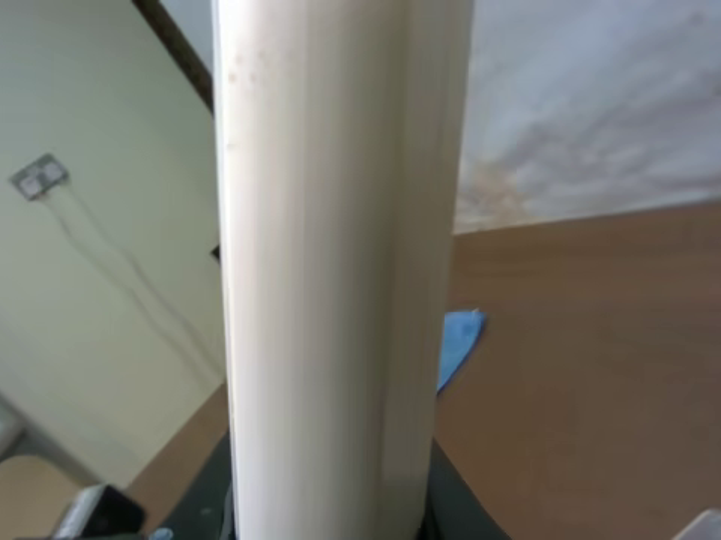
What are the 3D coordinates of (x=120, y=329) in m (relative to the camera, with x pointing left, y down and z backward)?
(0.781, 0.194, -1.541)

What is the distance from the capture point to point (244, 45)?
47 millimetres

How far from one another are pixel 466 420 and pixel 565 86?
0.37 metres

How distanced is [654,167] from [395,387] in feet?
1.94

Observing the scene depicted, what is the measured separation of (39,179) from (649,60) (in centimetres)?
152.3

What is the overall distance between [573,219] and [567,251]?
0.07 m

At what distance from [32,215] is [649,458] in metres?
1.57

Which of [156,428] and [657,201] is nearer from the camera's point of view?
[657,201]

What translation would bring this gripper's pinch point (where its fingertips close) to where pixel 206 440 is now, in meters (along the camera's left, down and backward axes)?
(0.235, 0.238, -0.656)

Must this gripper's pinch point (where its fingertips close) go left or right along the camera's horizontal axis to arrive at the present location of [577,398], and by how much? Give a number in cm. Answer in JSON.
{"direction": "right", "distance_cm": 19.2}

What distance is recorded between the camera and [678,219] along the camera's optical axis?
535 mm

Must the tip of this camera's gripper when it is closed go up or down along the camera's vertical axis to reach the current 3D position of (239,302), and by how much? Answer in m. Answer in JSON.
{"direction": "up", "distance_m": 0.028}

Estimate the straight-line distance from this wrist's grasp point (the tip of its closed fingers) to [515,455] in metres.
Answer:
0.37

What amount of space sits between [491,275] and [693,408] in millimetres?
309

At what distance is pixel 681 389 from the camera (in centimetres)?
38.8

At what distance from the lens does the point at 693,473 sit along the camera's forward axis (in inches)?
13.27

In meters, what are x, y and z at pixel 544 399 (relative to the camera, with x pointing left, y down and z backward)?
(-0.163, 0.116, -0.451)

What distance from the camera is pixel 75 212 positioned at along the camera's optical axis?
4.782 ft

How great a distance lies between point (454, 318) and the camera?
60.7 cm

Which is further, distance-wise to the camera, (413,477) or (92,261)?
(92,261)

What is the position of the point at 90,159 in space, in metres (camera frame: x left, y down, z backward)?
(0.856, -0.351, -1.494)

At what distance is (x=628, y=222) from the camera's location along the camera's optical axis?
0.58 m

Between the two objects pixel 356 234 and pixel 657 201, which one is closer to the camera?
pixel 356 234

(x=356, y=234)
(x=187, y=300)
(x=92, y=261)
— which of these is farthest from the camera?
(x=187, y=300)

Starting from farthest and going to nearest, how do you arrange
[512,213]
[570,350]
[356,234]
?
[512,213] → [570,350] → [356,234]

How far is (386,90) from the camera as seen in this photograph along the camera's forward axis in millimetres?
48

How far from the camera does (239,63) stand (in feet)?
0.16
